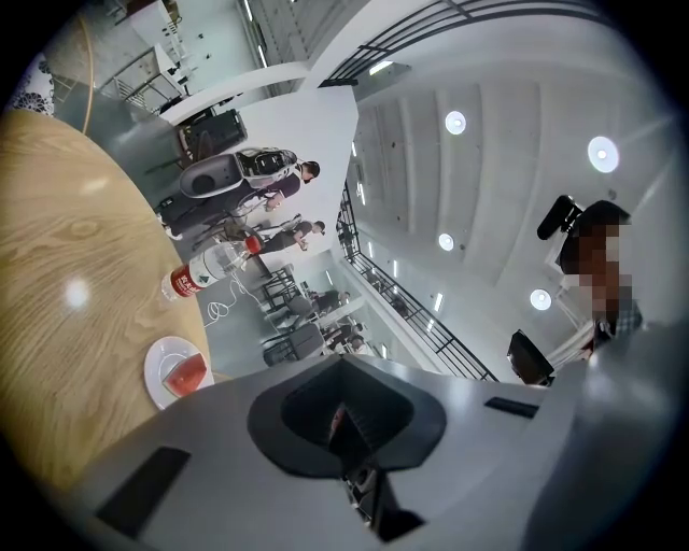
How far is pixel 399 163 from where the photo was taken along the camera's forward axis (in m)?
4.475

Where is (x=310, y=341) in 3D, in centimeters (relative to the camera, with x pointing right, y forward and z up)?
(-38.0, 185.5, -81.0)

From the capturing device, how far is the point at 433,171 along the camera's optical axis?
3832 mm

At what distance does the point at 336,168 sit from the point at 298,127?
3.842 ft

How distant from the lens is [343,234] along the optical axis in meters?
5.809

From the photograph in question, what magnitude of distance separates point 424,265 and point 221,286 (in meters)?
5.375

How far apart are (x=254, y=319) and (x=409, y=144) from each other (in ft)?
19.227

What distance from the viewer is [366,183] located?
5.745m

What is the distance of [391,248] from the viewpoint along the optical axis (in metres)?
5.879

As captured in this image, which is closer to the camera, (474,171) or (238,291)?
(238,291)

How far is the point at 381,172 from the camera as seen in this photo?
525.3 centimetres

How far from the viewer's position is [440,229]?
447.8 cm

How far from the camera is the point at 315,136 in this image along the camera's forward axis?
8.686ft

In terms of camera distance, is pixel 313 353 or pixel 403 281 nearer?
pixel 313 353

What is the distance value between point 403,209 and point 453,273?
279.4cm

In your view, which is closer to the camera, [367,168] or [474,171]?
[474,171]

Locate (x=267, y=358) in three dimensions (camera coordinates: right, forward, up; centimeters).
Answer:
(-96.2, 185.2, -109.1)
